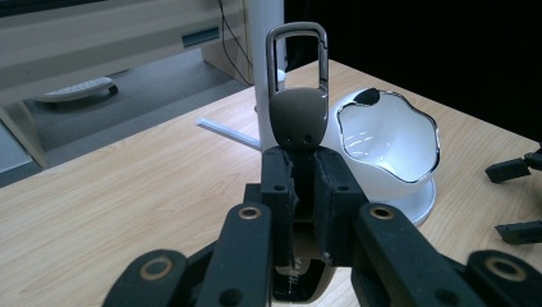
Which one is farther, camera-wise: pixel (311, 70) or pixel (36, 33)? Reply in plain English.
Pixel (36, 33) is farther.
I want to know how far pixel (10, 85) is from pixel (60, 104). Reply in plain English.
68.8 cm or so.
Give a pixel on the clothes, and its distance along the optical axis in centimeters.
I don't see the clothes anywhere in the frame.
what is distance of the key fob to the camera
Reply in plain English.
It's about 10.9 cm away.
